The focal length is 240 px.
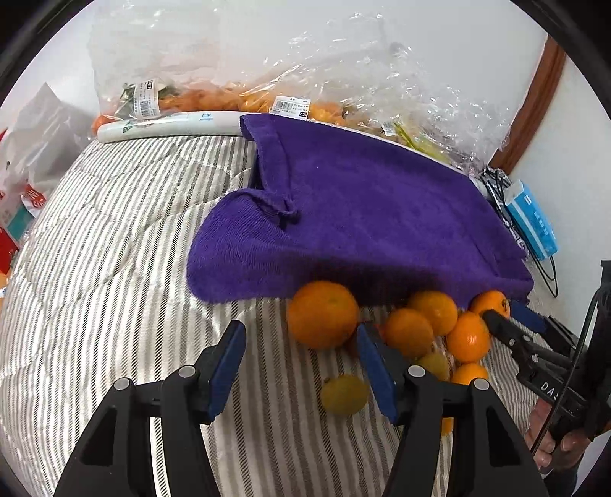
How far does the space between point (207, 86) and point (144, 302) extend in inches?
13.25

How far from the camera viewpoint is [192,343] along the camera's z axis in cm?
12.2

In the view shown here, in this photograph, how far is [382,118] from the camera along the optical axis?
299mm

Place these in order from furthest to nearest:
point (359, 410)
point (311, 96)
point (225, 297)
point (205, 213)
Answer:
point (311, 96), point (205, 213), point (225, 297), point (359, 410)

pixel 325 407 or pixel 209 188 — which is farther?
pixel 209 188

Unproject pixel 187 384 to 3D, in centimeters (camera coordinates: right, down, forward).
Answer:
(-3.8, 4.0, 6.5)

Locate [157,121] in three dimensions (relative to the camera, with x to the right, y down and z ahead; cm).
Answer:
(-18.3, -18.3, 21.3)

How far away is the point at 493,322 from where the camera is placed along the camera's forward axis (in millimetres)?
138

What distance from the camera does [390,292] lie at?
0.492ft

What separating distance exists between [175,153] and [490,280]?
1.152 ft

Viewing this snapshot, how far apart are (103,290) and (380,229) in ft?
0.767

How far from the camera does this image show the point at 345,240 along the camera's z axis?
0.601ft

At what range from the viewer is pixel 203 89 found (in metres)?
0.261

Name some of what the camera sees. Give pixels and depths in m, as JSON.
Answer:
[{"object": "white roll", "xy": [171, 126], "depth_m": 0.224}, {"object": "purple towel", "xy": [343, 214], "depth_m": 0.202}, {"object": "small yellow-green fruit", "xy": [343, 393], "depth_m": 0.108}, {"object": "large orange", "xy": [322, 314], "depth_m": 0.120}]

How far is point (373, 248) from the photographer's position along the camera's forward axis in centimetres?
18.7

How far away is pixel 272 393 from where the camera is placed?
11.6cm

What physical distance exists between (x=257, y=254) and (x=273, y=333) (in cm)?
4.9

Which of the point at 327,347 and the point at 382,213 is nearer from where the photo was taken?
the point at 327,347
